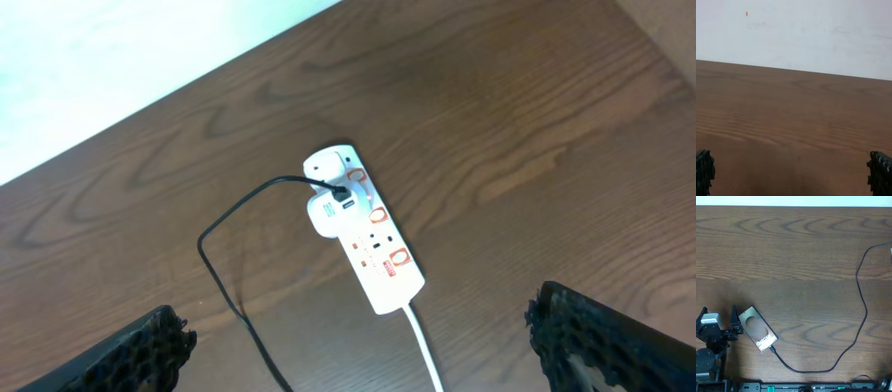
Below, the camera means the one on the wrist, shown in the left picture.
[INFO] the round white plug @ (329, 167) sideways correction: left: 21 millimeters
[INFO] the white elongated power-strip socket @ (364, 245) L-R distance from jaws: right: 21 millimeters
